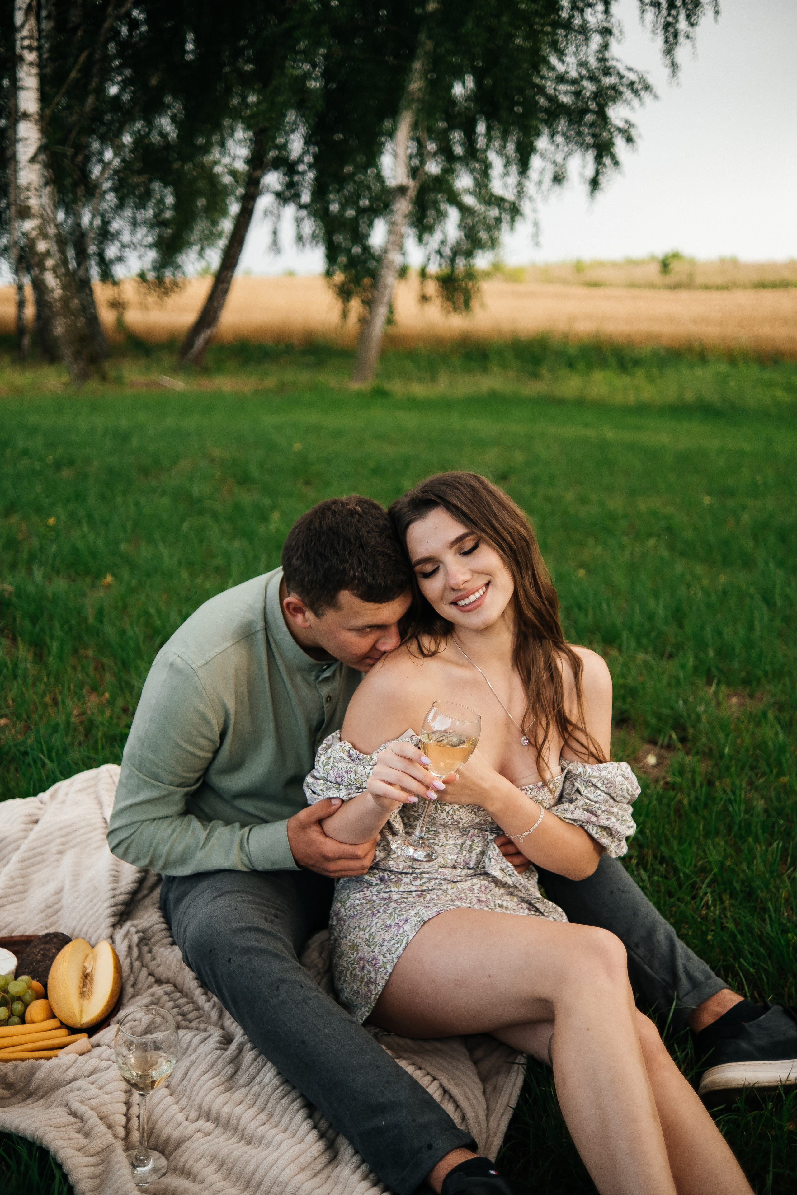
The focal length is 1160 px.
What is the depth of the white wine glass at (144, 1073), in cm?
139.9
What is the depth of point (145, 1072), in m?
1.361
